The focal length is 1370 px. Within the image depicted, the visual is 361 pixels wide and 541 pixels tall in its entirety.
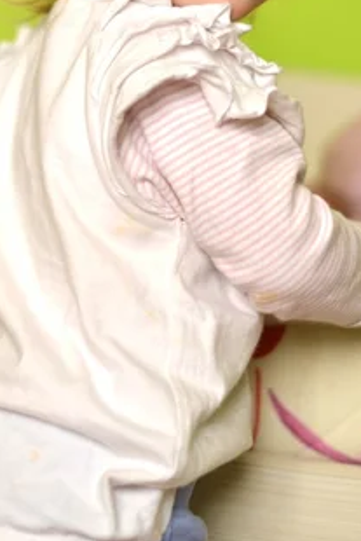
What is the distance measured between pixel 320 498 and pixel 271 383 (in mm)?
93

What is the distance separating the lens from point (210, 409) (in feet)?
2.77

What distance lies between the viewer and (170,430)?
824mm

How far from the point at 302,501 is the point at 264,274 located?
0.26m

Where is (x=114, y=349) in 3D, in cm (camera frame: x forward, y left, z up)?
(84, 4, -5)

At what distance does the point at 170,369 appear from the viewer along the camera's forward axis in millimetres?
829

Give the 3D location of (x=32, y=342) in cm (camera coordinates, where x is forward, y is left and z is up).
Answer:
(85, 9, -4)

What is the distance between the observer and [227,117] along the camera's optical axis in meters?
0.80

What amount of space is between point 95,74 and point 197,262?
0.13m

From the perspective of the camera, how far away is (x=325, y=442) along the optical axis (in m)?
1.07

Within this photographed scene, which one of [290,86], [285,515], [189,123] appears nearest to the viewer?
[189,123]

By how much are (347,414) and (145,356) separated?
0.28 m

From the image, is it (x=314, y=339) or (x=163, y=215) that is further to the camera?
(x=314, y=339)

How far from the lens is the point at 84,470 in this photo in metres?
0.83

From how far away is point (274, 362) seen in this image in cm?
106

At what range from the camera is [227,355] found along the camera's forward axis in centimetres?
86

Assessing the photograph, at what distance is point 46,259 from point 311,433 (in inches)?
12.1

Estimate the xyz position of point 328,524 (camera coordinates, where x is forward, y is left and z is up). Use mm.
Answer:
(1031, -109, -187)

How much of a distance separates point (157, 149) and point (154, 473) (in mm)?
194

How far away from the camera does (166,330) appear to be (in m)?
0.83

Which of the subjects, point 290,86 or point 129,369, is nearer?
point 129,369

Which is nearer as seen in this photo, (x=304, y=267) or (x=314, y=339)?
(x=304, y=267)

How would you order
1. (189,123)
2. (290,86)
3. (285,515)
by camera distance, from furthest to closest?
(290,86) → (285,515) → (189,123)
